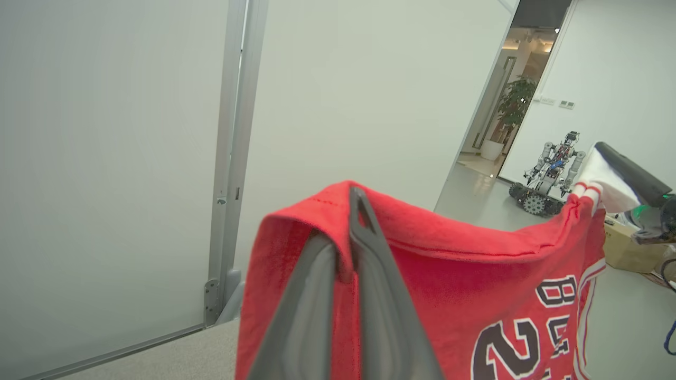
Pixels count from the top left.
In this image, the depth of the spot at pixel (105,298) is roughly 0.548m.
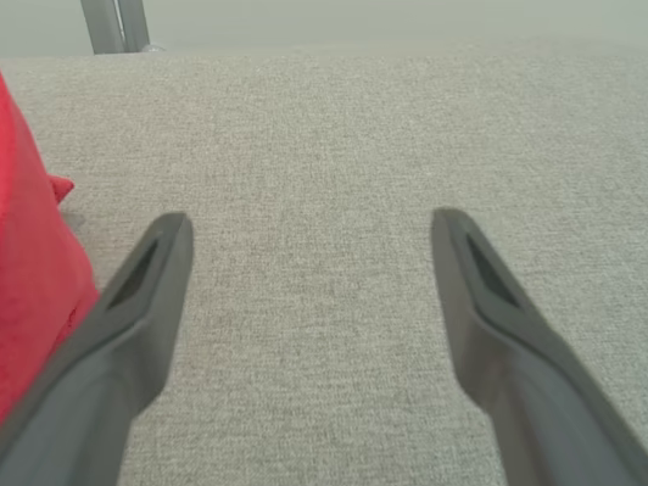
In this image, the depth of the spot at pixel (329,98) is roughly 0.358m.
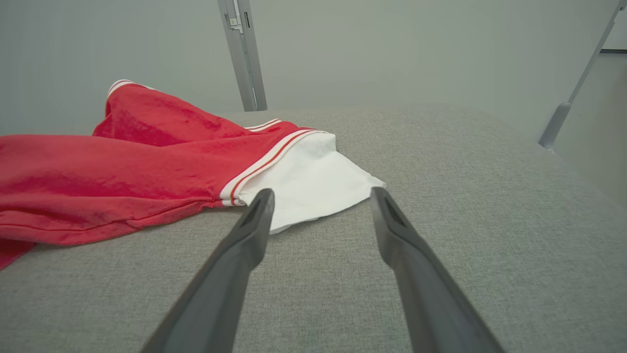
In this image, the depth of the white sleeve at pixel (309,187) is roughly 0.239m.
